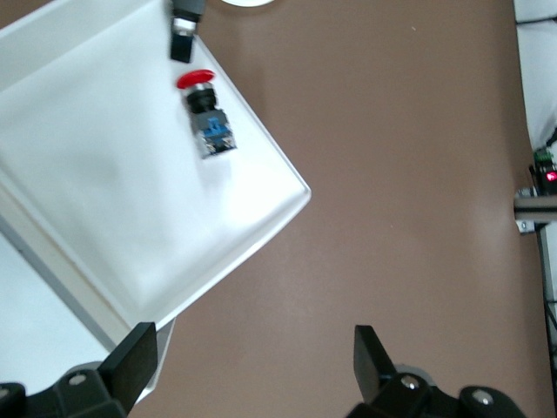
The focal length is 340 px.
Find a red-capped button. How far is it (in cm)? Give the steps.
Location: (200, 76)
Edge pixels: (177, 83), (213, 72)
Size in pixels = sqrt((213 - 177)**2 + (83 - 72)**2) = 38 px
Physical size ~ 3.6 cm
Distance = focal length * physical size / size in pixels = 340 * 3.6 / 38 = 32.2 cm
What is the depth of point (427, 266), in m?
0.552
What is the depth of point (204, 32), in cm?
48.6
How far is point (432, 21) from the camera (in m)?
0.555
